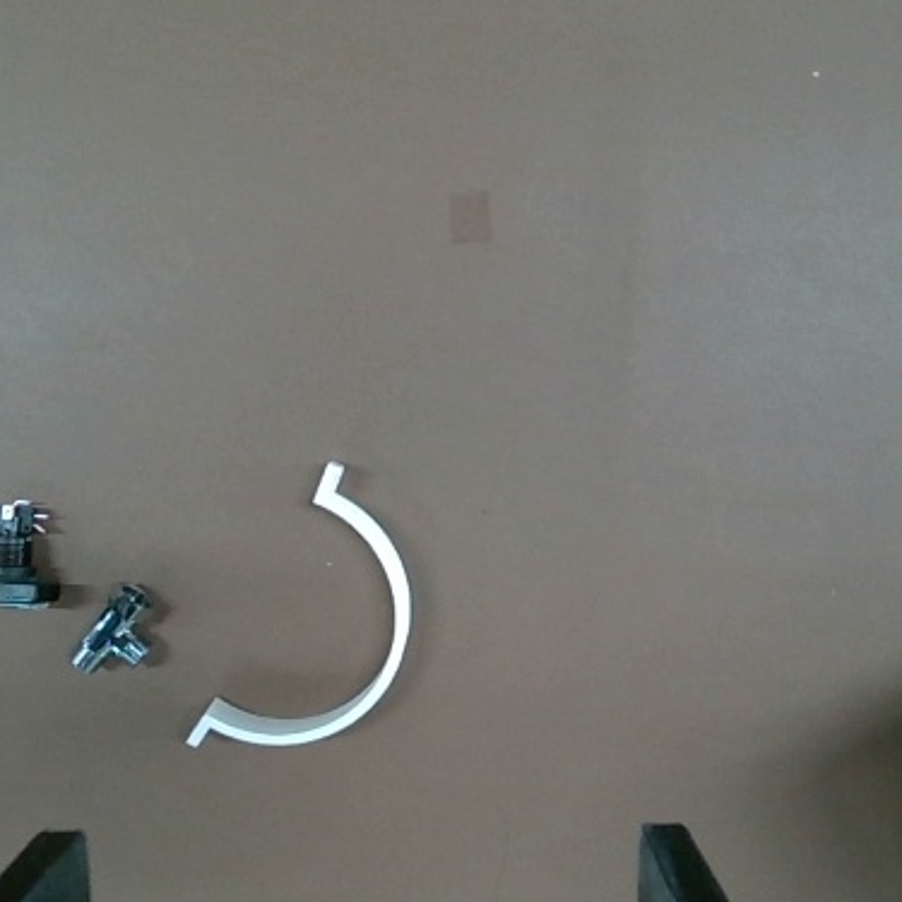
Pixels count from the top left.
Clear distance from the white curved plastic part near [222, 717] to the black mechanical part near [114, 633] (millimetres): 48
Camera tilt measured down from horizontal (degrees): 87
